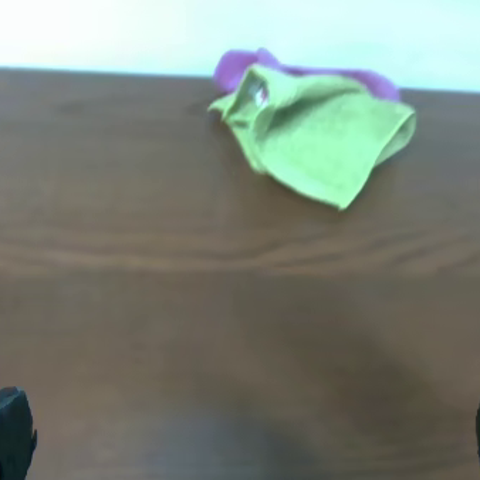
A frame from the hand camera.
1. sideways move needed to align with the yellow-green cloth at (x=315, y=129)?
6.1 cm to the right.
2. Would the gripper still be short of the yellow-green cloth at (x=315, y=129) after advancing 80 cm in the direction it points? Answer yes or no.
No.
